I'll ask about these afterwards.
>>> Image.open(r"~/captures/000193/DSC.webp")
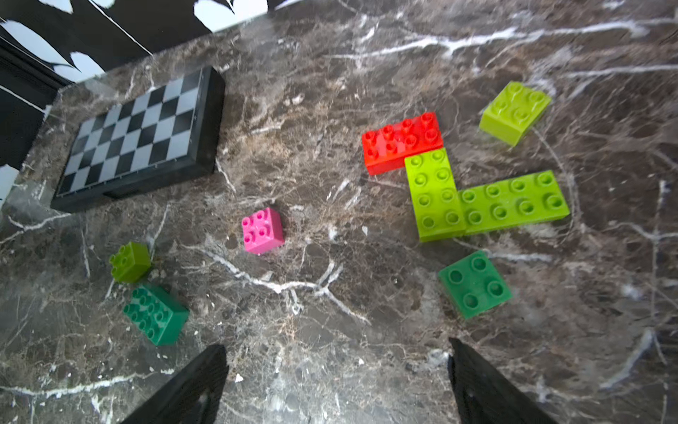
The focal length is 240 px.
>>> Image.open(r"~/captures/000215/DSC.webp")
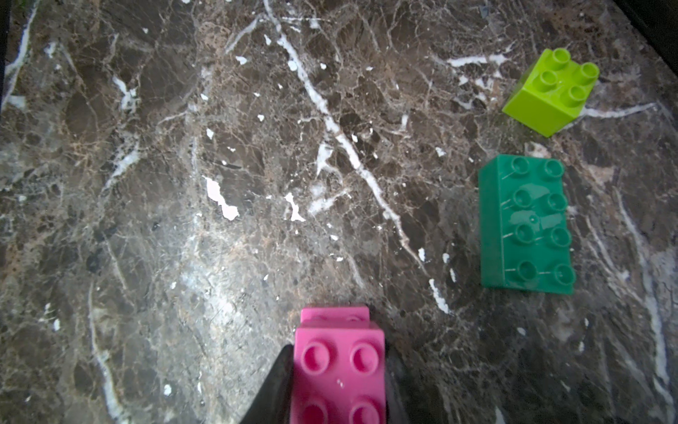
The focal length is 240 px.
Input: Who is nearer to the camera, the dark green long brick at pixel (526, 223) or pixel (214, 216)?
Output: Out of the dark green long brick at pixel (526, 223) and pixel (214, 216), closest to the camera is the dark green long brick at pixel (526, 223).
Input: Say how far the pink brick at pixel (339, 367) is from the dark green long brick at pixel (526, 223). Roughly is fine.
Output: The actual distance between the pink brick at pixel (339, 367) and the dark green long brick at pixel (526, 223) is close to 11 centimetres.
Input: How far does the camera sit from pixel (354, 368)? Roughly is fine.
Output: From the viewpoint of this photo, pixel (354, 368) is 8 centimetres away.
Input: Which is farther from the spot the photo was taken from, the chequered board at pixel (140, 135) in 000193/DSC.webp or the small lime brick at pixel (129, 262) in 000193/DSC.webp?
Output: Depth comparison of the chequered board at pixel (140, 135) in 000193/DSC.webp and the small lime brick at pixel (129, 262) in 000193/DSC.webp: the farther is the chequered board.
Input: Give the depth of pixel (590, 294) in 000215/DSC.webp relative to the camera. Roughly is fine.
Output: The depth at pixel (590, 294) in 000215/DSC.webp is 13 centimetres.
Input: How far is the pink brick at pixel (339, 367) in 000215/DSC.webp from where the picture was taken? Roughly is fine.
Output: The range from the camera to the pink brick at pixel (339, 367) in 000215/DSC.webp is 8 centimetres.
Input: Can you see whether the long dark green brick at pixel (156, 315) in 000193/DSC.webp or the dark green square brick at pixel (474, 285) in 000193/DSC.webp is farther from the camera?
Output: Comparing how far the long dark green brick at pixel (156, 315) in 000193/DSC.webp and the dark green square brick at pixel (474, 285) in 000193/DSC.webp are from the camera, the farther is the long dark green brick.
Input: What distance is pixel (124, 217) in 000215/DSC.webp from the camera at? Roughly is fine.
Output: From where the picture was taken, pixel (124, 217) in 000215/DSC.webp is about 14 centimetres away.
